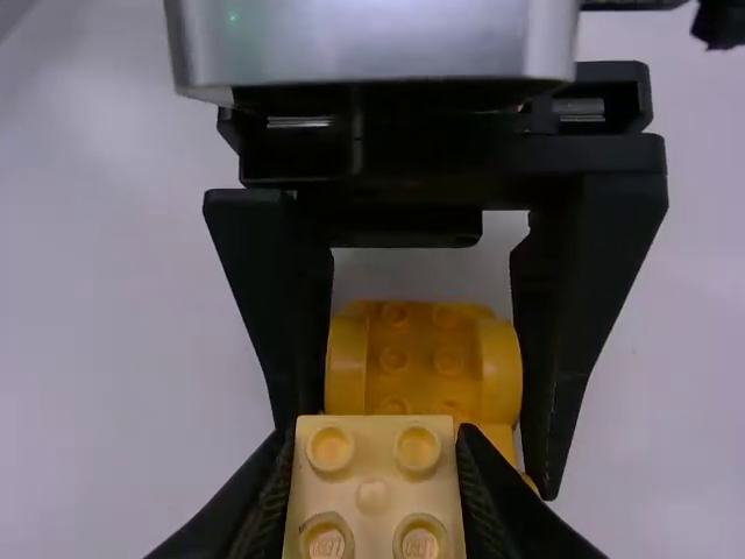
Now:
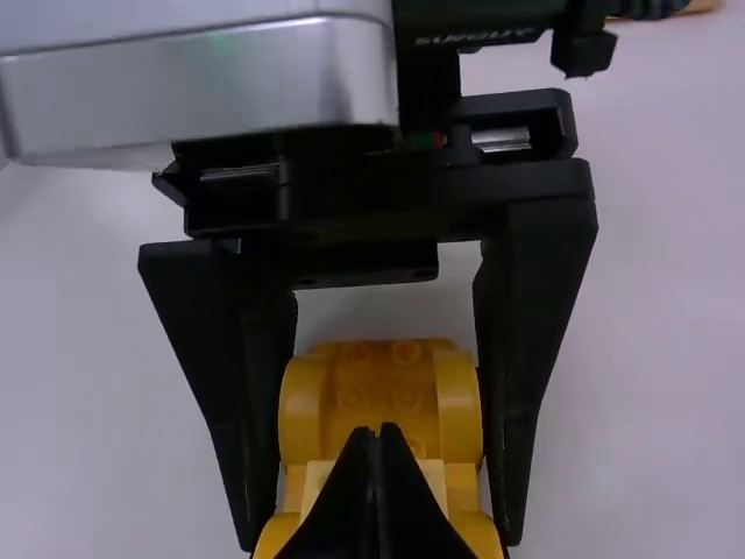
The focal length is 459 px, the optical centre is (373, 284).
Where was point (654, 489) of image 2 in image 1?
[662, 494]
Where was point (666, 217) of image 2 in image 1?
[685, 225]
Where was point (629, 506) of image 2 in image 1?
[639, 508]
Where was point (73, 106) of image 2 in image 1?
moved
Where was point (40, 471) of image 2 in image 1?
[63, 445]
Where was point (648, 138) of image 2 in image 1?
[672, 138]
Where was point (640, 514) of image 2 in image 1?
[649, 516]
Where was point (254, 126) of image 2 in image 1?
moved
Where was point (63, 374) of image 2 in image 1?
[76, 342]
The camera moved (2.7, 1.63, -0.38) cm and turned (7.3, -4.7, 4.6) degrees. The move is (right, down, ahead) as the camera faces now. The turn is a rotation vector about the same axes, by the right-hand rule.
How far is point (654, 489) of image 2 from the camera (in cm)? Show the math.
Match in image 1: (662, 494)
Lens distortion: small
With the camera's turn undone = (662, 494) rotated by (-7.3, 4.7, -4.6) degrees = (762, 556)
Disparity in x = 762 - 654 = 108 px
Pixels from centre = 762 - 373 = 389 px
Depth = (focal length * move right - pixels from centre * move ahead) / disparity = (459 * 2.7 - 389 * (-0.38)) / 108 = (1239.3 - (-147.82)) / 108 = 1387.12 / 108 = 12.8 cm
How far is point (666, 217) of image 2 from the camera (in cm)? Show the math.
Match in image 1: (685, 225)
Lens distortion: small
With the camera's turn undone = (685, 225) rotated by (-7.3, 4.7, -4.6) degrees = (735, 254)
Disparity in x = 735 - 666 = 69 px
Pixels from centre = 735 - 373 = 362 px
Depth = (focal length * move right - pixels from centre * move ahead) / disparity = (459 * 2.7 - 362 * (-0.38)) / 69 = (1239.3 - (-137.56)) / 69 = 1376.86 / 69 = 20.0 cm
